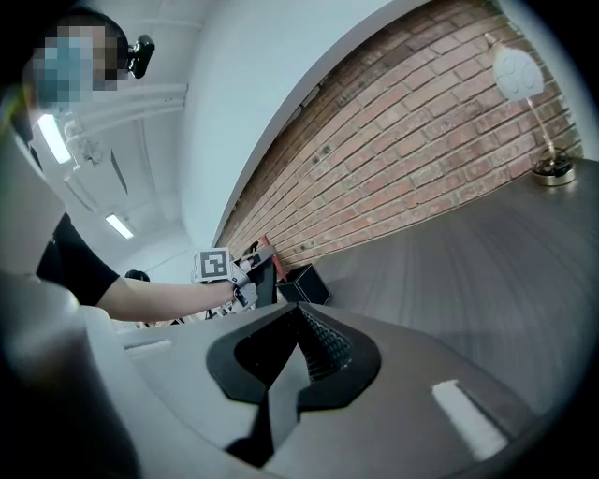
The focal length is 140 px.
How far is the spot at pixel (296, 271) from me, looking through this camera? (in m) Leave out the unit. 0.409
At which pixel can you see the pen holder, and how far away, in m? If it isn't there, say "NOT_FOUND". (304, 283), 0.346 m
